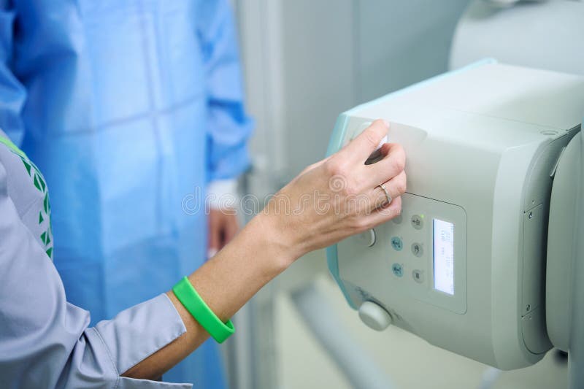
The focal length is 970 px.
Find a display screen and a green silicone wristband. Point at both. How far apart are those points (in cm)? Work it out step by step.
Display screen: pixel (444, 256), depth: about 90.6 cm
Green silicone wristband: pixel (202, 311), depth: about 93.6 cm
Difference in the image plane: about 23.5 cm
Depth difference = 93.6 - 90.6 = 3.0 cm
Distance = sqrt(difference in the image plane^2 + depth difference^2) = sqrt(23.5^2 + 3.0^2) = 23.7 cm
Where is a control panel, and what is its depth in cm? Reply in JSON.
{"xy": [415, 253], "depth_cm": 92.3}
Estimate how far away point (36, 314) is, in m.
0.864
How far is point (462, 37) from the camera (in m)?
1.139
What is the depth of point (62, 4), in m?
1.226
